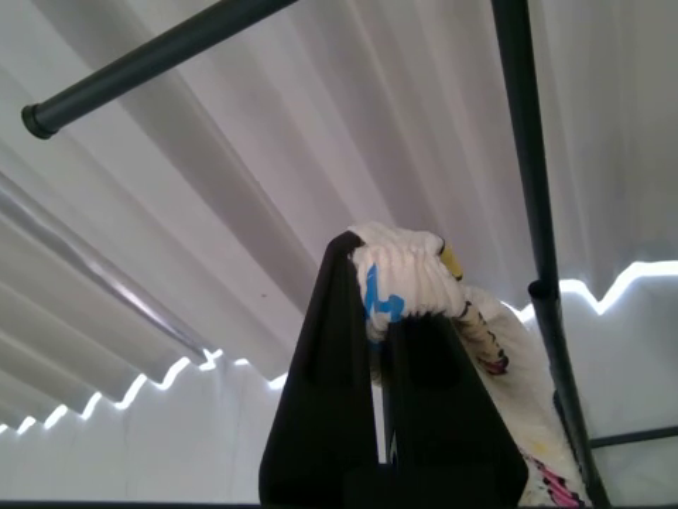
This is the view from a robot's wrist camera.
### Tell me the distance between the camera and point x=254, y=453. Report lengths in cm. Reply in plain English.
Along the camera's viewing axis, point x=254, y=453 is 130.5 centimeters out.

### Of point x=626, y=389 and point x=165, y=439, which has the smaller depth? Reply in plain English.
When point x=626, y=389 and point x=165, y=439 are compared by distance to the camera, the closer is point x=626, y=389.

### Point x=626, y=229 — depth in cm? Reply in plain English.
Along the camera's viewing axis, point x=626, y=229 is 114.0 centimeters out.

### Find the distance between point x=40, y=262 and the camera. Report lengths in cm. Reply in plain English.
Point x=40, y=262 has a depth from the camera of 120.7 centimeters.

### Tell me the distance from the viewpoint to point x=205, y=140. Report lengths in cm. Reply in plain English.
Judging by eye, point x=205, y=140 is 99.5 centimeters from the camera.

### What depth does the camera see point x=167, y=208 at in cm? Reply in plain English.
Measured from the camera, point x=167, y=208 is 113.9 centimeters away.

### How far is point x=626, y=229 to point x=254, y=453 in cm? Reply in plain English.
The distance from point x=626, y=229 to point x=254, y=453 is 115.3 centimeters.

